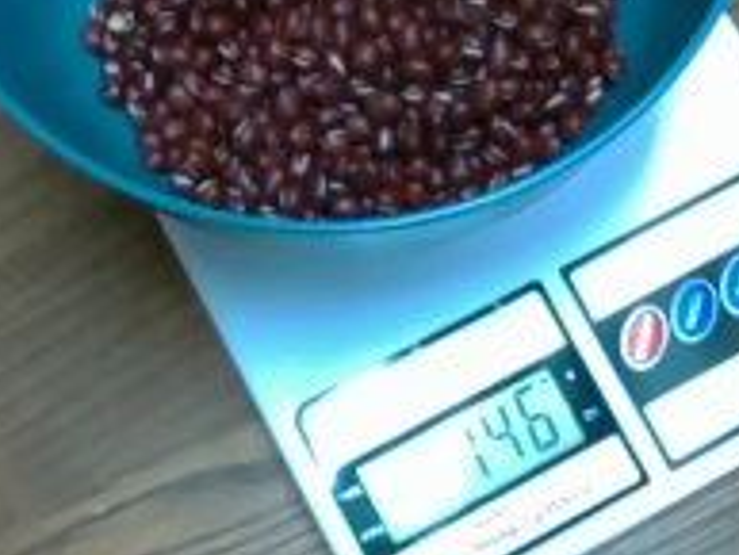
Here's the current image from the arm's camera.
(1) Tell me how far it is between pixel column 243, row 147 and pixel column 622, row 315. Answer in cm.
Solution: approximately 9.9 cm
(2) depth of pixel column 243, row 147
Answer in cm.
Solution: approximately 27.9 cm
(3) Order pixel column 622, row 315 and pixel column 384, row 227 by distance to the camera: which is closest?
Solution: pixel column 384, row 227
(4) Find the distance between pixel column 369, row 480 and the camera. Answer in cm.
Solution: approximately 29.3 cm
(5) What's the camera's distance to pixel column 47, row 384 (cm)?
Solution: approximately 32.2 cm
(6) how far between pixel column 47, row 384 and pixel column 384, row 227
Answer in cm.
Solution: approximately 13.4 cm
